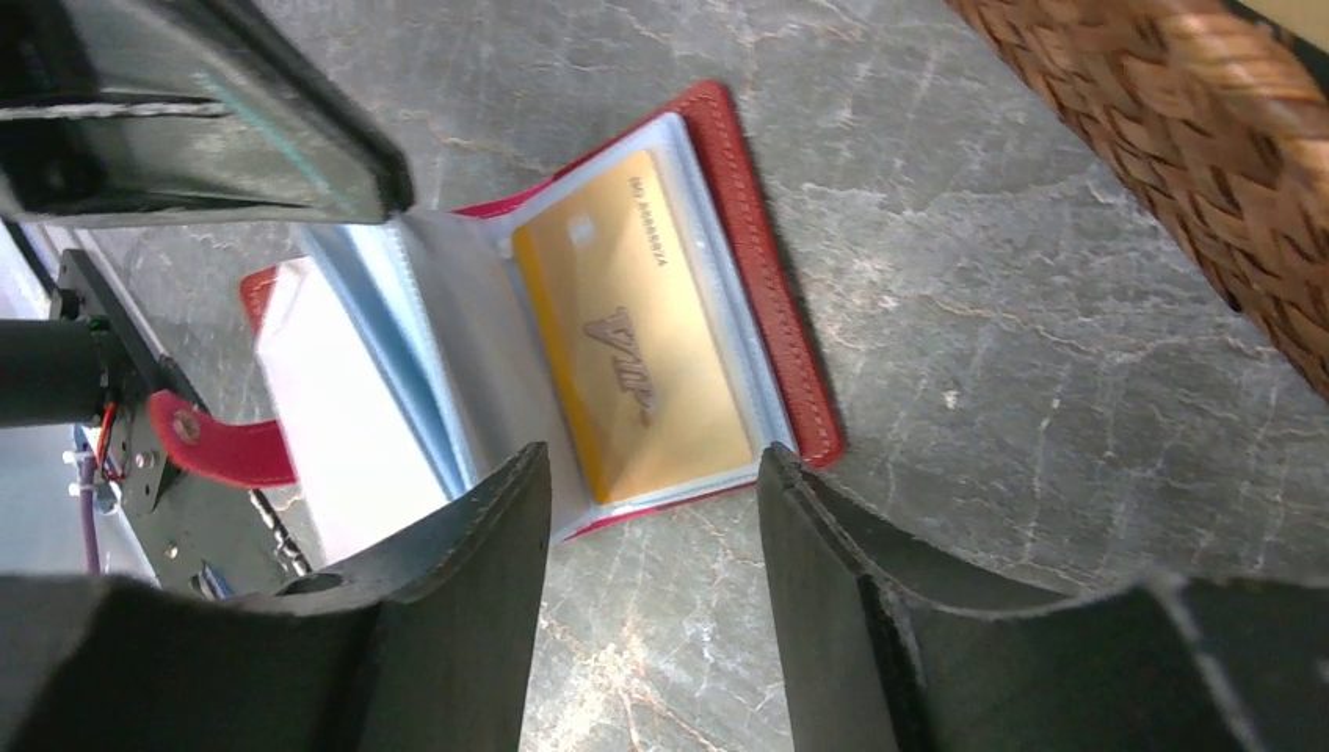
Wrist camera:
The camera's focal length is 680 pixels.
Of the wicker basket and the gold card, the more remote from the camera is the gold card.
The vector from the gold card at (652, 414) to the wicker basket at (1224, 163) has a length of 13 cm.
